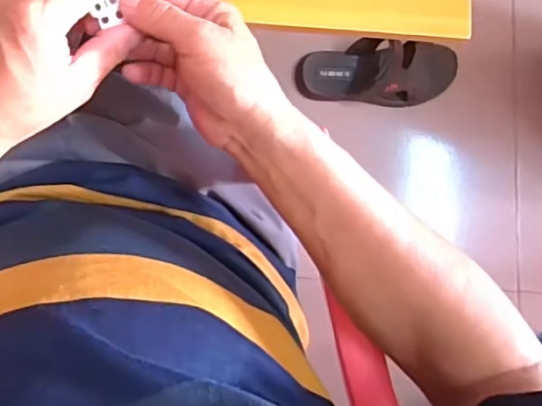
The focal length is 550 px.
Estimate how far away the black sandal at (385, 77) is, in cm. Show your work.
Endpoints: (295, 66), (454, 78)
Physical span: about 25.8 cm
Span in the image = sqrt((454 - 295)^2 + (78 - 66)^2) = 159 px
Depth = focal length * physical span / span in the image = 550 * 25.8 / 159 = 89.2 cm
